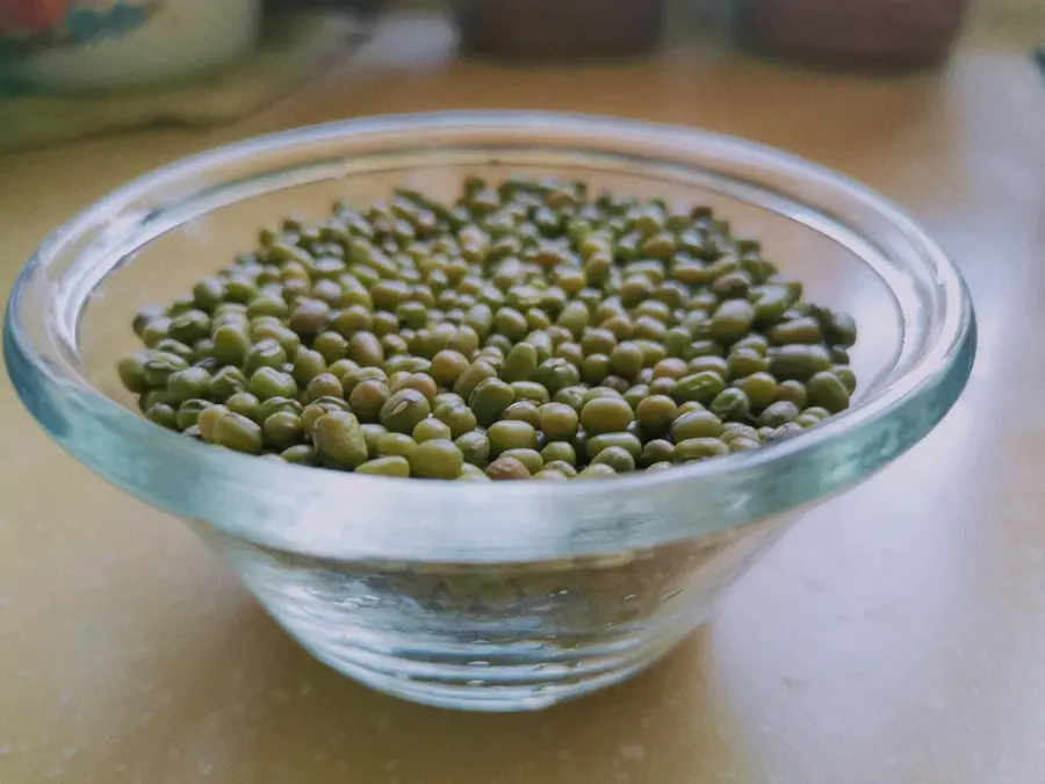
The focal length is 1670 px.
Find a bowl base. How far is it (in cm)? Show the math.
Pixel: (497, 671)
Edge pixels: (316, 657), (692, 630)
Apparent size = sqrt((692 - 316)**2 + (657 - 630)**2) = 377 px
Real size ~ 3.7 cm
Distance = focal length * real size / apparent size = 1670 * 3.7 / 377 = 16.4 cm
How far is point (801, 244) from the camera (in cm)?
20.3
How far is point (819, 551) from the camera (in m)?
0.19
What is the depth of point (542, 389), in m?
0.18
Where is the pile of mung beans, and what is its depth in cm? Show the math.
Pixel: (496, 340)
Edge pixels: (119, 369), (850, 335)
Apparent size = sqrt((850 - 119)**2 + (369 - 335)**2) = 732 px
Real size ~ 8.3 cm
Distance = focal length * real size / apparent size = 1670 * 8.3 / 732 = 18.9 cm
